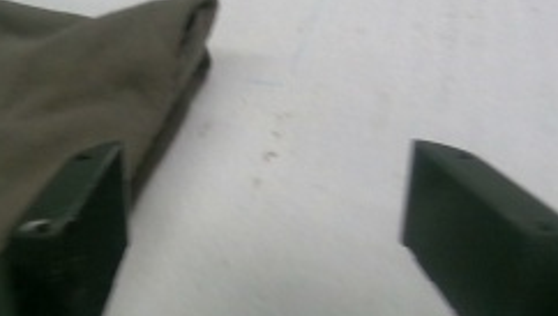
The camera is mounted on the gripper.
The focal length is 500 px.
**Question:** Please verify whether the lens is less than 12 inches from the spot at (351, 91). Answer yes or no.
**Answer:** Yes.

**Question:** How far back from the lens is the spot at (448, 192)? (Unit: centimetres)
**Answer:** 8.9 centimetres.

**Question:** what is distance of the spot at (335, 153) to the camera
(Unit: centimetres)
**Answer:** 17.1 centimetres.

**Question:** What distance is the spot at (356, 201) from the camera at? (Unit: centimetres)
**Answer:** 15.9 centimetres.

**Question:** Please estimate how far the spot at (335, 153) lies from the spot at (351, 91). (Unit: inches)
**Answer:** 1.2 inches.

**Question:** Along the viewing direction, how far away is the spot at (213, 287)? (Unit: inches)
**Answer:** 5.7 inches.

